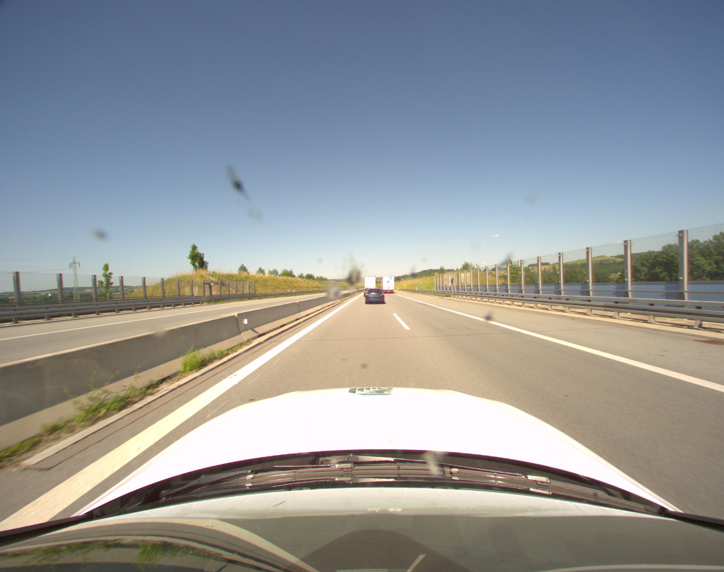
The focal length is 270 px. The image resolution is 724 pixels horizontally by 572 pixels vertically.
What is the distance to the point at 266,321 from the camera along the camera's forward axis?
361 inches

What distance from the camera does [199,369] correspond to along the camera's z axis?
16.3ft

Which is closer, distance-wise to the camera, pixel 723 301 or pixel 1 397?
pixel 1 397

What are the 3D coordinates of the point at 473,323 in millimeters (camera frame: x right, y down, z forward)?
(4261, 1536, 10809)

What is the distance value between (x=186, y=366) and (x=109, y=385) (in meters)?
1.53

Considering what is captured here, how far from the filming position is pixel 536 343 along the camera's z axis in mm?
7015

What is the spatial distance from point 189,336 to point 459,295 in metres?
27.5

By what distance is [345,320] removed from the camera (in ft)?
41.1

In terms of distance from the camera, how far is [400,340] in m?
7.73

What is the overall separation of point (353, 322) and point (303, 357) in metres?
6.06

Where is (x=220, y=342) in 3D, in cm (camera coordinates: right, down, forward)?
(-337, 132, 622)

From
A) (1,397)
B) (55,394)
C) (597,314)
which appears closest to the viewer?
(1,397)

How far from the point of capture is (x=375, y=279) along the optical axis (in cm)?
6139

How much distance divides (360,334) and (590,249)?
1257cm

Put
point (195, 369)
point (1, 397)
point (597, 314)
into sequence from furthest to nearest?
point (597, 314)
point (195, 369)
point (1, 397)

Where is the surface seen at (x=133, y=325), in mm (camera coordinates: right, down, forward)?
(-11436, 1985, 13264)

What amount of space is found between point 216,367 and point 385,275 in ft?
184

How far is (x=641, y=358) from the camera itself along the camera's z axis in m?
5.39

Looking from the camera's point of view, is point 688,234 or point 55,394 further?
point 688,234

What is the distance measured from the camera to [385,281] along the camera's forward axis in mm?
60897

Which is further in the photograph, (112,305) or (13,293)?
(112,305)

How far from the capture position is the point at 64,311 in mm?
15590

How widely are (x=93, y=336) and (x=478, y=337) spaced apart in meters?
13.8
